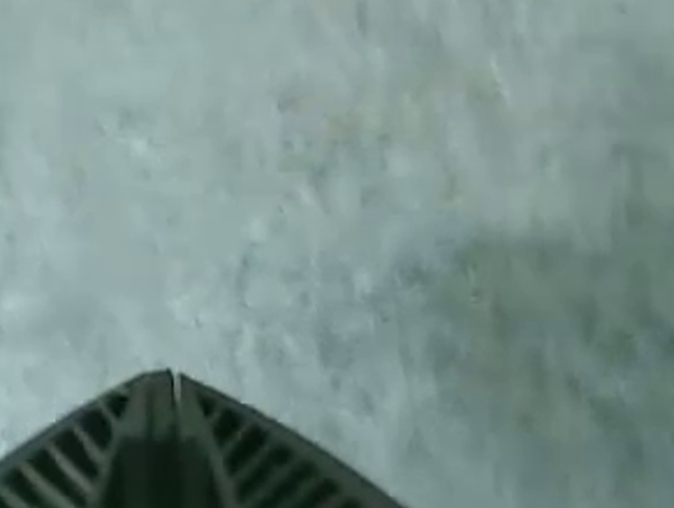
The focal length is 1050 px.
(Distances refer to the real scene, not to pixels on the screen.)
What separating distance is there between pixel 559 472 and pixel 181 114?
0.107 m

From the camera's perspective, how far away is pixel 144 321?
0.221 m

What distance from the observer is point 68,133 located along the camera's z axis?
8.98 inches

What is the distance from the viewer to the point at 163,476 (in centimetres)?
12.2

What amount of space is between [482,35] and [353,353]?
0.073 m

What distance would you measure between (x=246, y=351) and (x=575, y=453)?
0.068 meters

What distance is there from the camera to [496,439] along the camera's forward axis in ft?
0.707

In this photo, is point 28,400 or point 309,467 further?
point 28,400

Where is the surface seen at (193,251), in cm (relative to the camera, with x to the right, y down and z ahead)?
(-3.1, 0.0, 22.3)

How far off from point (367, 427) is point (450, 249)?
40 millimetres

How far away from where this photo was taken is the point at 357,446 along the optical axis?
0.215 meters

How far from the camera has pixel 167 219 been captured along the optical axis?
0.224 meters

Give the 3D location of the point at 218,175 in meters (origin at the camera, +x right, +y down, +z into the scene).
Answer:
(-0.025, -0.017, 0.226)

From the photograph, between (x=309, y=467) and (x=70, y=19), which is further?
(x=70, y=19)

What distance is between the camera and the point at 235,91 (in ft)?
0.749

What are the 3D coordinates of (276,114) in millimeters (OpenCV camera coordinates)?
(-13, -30, 227)

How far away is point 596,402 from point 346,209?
0.062 m

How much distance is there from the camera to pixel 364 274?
0.726 feet

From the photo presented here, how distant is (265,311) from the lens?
8.68 inches

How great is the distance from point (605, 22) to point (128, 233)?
11.1cm
